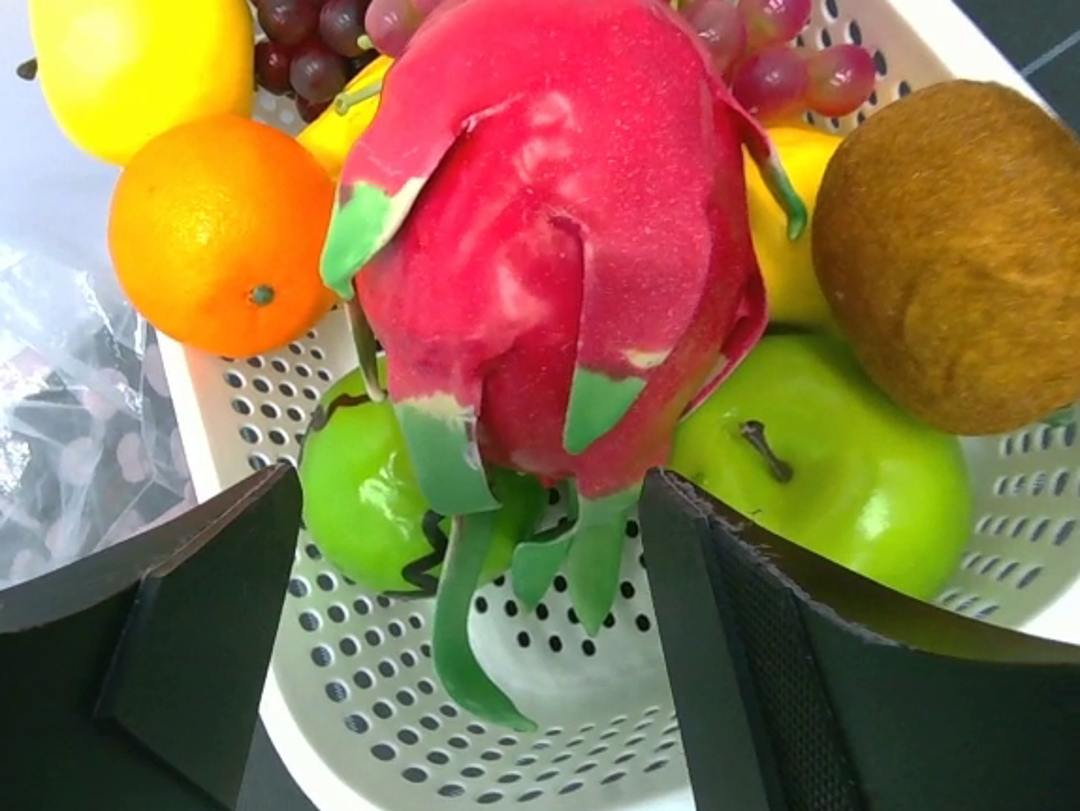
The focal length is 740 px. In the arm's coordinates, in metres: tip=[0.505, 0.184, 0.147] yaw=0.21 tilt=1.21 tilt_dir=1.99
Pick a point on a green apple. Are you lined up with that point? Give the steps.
Green apple: pixel (798, 443)
Where the gripper would land if it went straight down: (483, 499)
Offset right in the image ≈ 0.058 m
Offset up in the image ≈ 0.015 m
Image right, in the arm's axes = (cos(yaw), sin(yaw)) = (cos(0.21), sin(0.21)) = (0.978, 0.208)
Image up, in the arm's axes = (-sin(yaw), cos(yaw)) = (-0.208, 0.978)
Move = offset right · image right + offset up · image up = 0.058 · (0.978, 0.208) + 0.015 · (-0.208, 0.978) = (0.054, 0.027) m
Target = tip + move = (0.505, 0.184) + (0.054, 0.027) = (0.559, 0.211) m
Length of the move = √(0.054² + 0.027²) = 0.060 m
Lined up (within 0.02 m)? 0.060 ≥ 0.02, so no
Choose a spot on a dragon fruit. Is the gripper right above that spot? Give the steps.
Dragon fruit: pixel (539, 245)
Where the gripper would land if it went straight down: (483, 499)
Offset right in the image ≈ 0.025 m
Offset up in the image ≈ 0.040 m
Image right, in the arm's axes = (cos(yaw), sin(yaw)) = (cos(0.21), sin(0.21)) = (0.978, 0.208)
Image up, in the arm's axes = (-sin(yaw), cos(yaw)) = (-0.208, 0.978)
Move = offset right · image right + offset up · image up = 0.025 · (0.978, 0.208) + 0.040 · (-0.208, 0.978) = (0.016, 0.044) m
Target = tip + move = (0.505, 0.184) + (0.016, 0.044) = (0.521, 0.228) m
Length of the move = √(0.016² + 0.044²) = 0.047 m
Lined up (within 0.02 m)? 0.047 ≥ 0.02, so no
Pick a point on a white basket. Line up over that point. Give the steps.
White basket: pixel (412, 778)
Where the gripper would land if it went straight down: (483, 499)
Offset right in the image ≈ -0.050 m
Offset up in the image ≈ -0.068 m
Image right, in the arm's axes = (cos(yaw), sin(yaw)) = (cos(0.21), sin(0.21)) = (0.978, 0.208)
Image up, in the arm's axes = (-sin(yaw), cos(yaw)) = (-0.208, 0.978)
Move = offset right · image right + offset up · image up = -0.050 · (0.978, 0.208) + (-0.068) · (-0.208, 0.978) = (-0.035, -0.077) m
Target = tip + move = (0.505, 0.184) + (-0.035, -0.077) = (0.470, 0.107) m
Length of the move = √((-0.035)² + (-0.077)²) = 0.085 m
Already lined up (within 0.02 m)? 0.085 ≥ 0.02, so no
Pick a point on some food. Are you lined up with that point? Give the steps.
Food: pixel (949, 200)
Where the gripper would land if it went straight down: (483, 499)
Offset right in the image ≈ 0.092 m
Offset up in the image ≈ 0.046 m
Image right, in the arm's axes = (cos(yaw), sin(yaw)) = (cos(0.21), sin(0.21)) = (0.978, 0.208)
Image up, in the arm's axes = (-sin(yaw), cos(yaw)) = (-0.208, 0.978)
Move = offset right · image right + offset up · image up = 0.092 · (0.978, 0.208) + 0.046 · (-0.208, 0.978) = (0.080, 0.064) m
Target = tip + move = (0.505, 0.184) + (0.080, 0.064) = (0.585, 0.248) m
Length of the move = √(0.080² + 0.064²) = 0.102 m
Lined up (within 0.02 m)? 0.102 ≥ 0.02, so no
